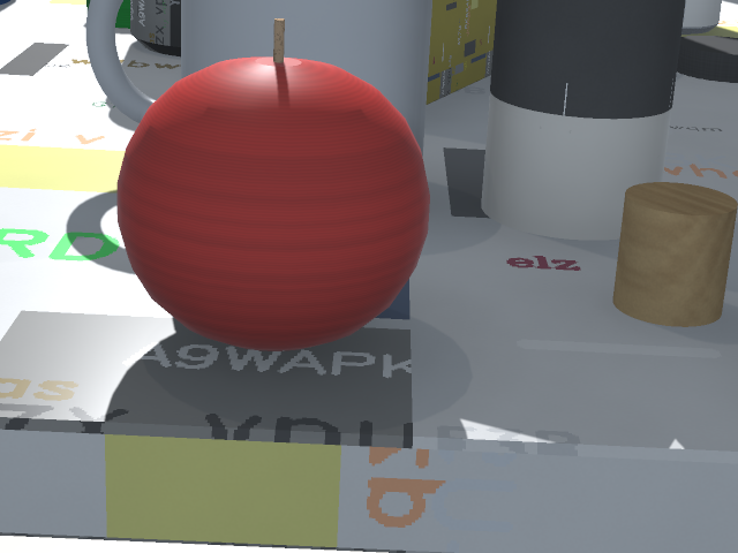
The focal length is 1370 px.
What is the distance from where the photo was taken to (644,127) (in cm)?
43.0

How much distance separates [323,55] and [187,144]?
4.65 inches

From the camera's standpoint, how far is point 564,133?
1.400ft

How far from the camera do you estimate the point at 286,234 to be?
305mm

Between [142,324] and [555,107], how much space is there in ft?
0.492

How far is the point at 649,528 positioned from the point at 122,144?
282mm

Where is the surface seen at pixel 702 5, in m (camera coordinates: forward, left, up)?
(0.799, -0.196, 0.159)

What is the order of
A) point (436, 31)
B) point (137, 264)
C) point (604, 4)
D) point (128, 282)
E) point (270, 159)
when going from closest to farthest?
point (270, 159) → point (137, 264) → point (128, 282) → point (604, 4) → point (436, 31)

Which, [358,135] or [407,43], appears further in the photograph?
[407,43]

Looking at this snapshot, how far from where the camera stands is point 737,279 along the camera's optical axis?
0.410 meters

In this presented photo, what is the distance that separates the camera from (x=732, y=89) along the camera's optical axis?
0.667 meters

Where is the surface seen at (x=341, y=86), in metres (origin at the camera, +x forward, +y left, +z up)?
(0.322, 0.006, 0.045)

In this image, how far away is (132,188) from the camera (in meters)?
0.321

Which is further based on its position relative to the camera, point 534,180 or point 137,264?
point 534,180

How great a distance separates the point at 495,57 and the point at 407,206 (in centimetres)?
13.7

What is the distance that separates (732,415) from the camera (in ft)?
1.054

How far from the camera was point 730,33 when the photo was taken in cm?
81.6
